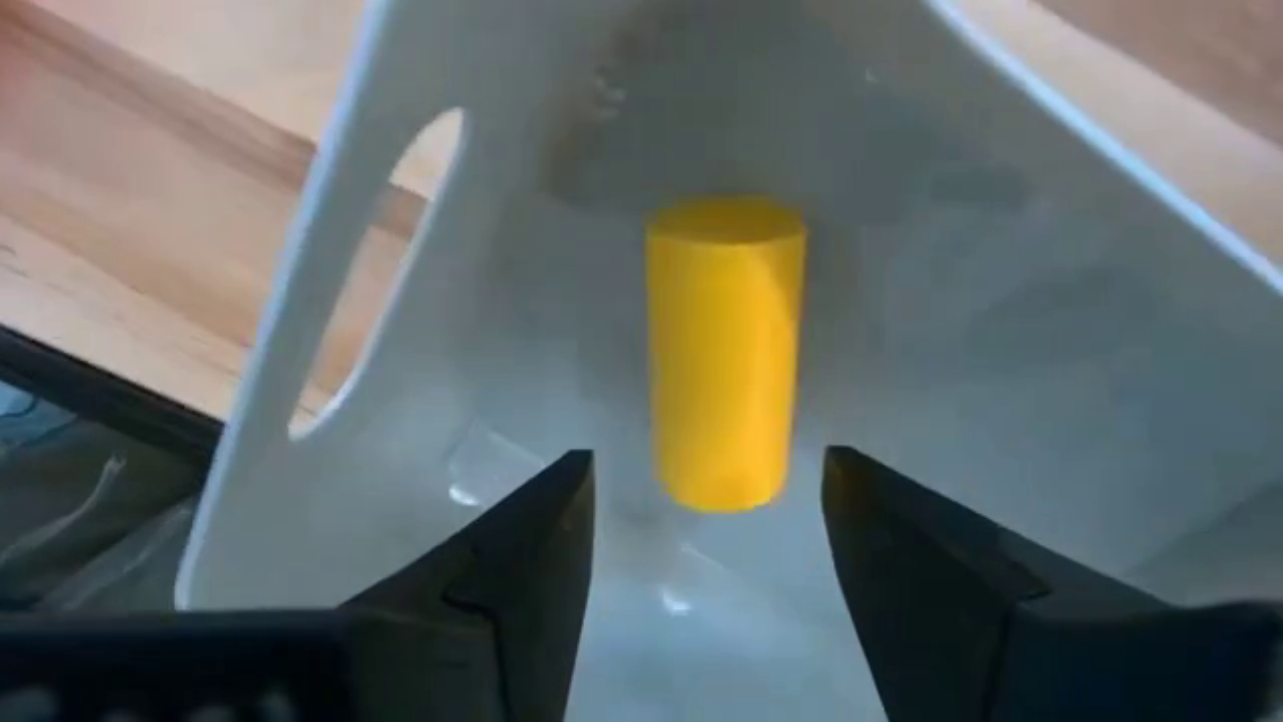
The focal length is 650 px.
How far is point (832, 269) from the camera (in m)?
0.142
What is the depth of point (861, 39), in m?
0.118
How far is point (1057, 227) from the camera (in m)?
0.132
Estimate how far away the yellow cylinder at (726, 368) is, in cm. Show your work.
Actual span: about 6.6 cm
Edge pixels: (726, 197), (726, 512)
Apparent span = 512 - 197 = 315 px
Depth = focal length * actual span / apparent span = 650 * 6.6 / 315 = 13.6 cm
